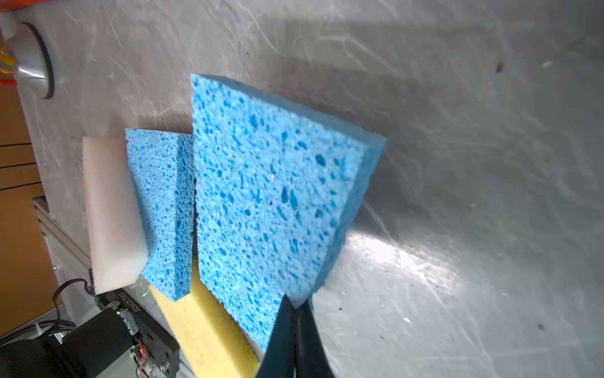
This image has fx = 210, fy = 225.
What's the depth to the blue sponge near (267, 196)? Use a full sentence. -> The picture puts the blue sponge near (267, 196) at a depth of 81 millimeters.
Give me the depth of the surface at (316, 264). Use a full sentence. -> Along the camera's viewing axis, the surface at (316, 264) is 76 millimeters out.
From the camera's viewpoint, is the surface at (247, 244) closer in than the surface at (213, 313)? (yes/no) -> yes
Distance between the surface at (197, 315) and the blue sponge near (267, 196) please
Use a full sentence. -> From the surface at (197, 315) to the blue sponge near (267, 196) it is 167 millimeters.
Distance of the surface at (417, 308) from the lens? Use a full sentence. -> From the viewpoint of this photo, the surface at (417, 308) is 115 millimeters away.
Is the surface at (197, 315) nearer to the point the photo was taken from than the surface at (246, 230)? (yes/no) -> no
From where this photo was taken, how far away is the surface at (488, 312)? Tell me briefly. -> The depth at the surface at (488, 312) is 100 millimeters.
